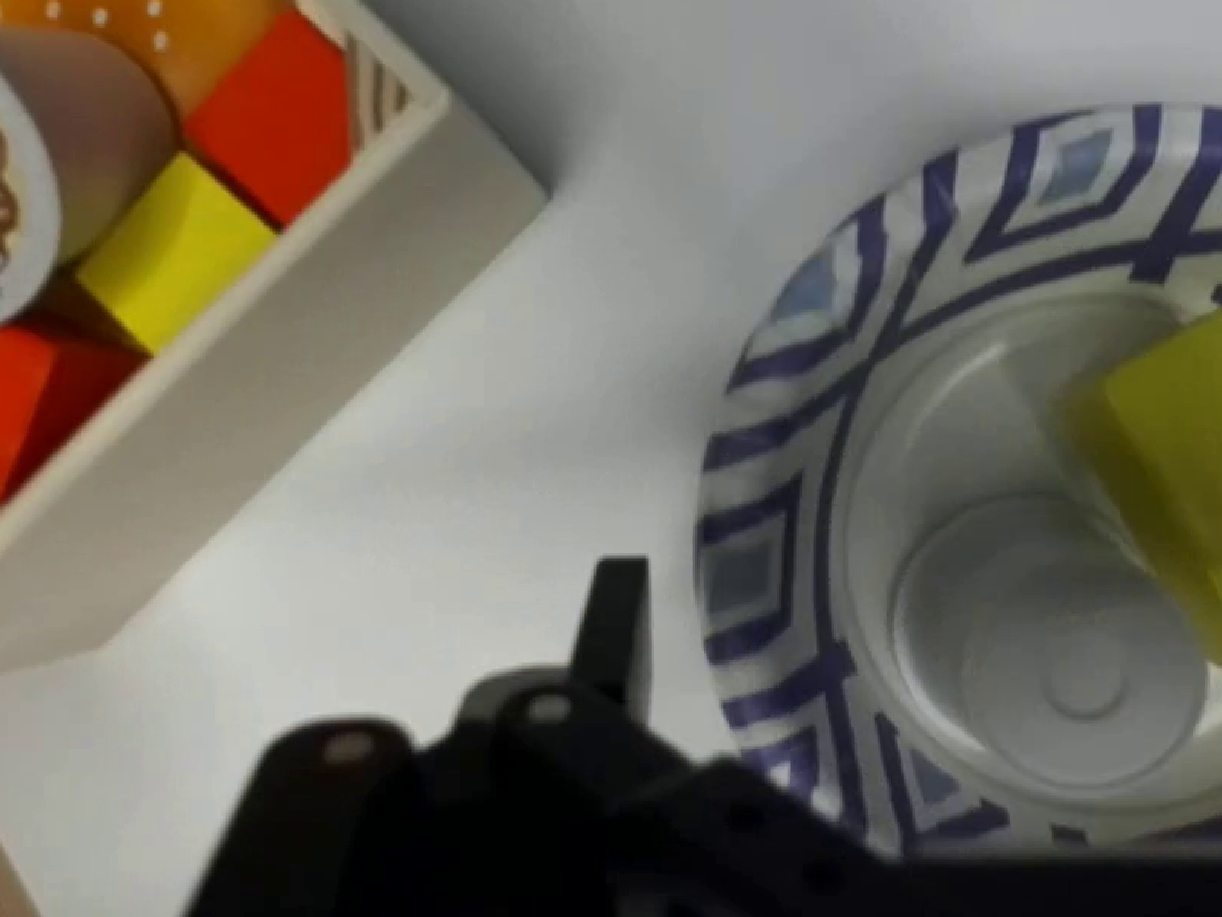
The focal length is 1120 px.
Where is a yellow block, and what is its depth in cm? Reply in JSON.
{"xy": [182, 248], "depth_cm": 18.8}
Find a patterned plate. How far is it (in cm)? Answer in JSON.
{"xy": [1199, 205], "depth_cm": 18.6}
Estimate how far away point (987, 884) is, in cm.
9.0
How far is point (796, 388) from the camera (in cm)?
18.3
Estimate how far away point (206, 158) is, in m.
0.19
